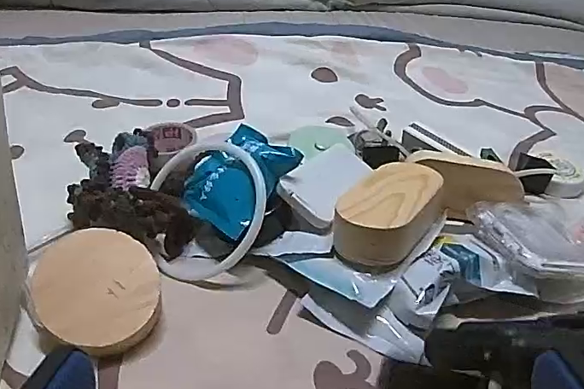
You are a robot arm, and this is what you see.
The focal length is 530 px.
1. Does moving the round wooden disc at (93, 287) a short way to the right in the image take it farther from the blue packet at (217, 194)?
no
2. If I put my fingers on the right side of the round wooden disc at (93, 287), from the camera's view, are they between the round wooden disc at (93, 287) and the blue packet at (217, 194)?
yes
